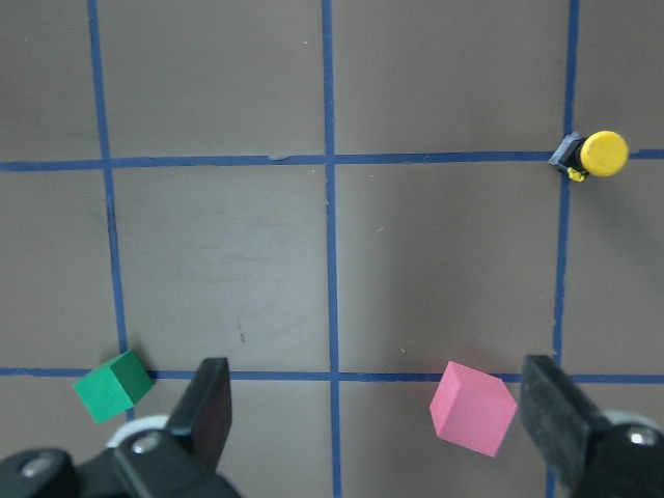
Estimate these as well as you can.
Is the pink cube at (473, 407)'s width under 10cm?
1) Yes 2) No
1) Yes
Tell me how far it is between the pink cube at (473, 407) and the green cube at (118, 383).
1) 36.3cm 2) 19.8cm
1) 36.3cm
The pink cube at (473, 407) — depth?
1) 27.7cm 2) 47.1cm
2) 47.1cm
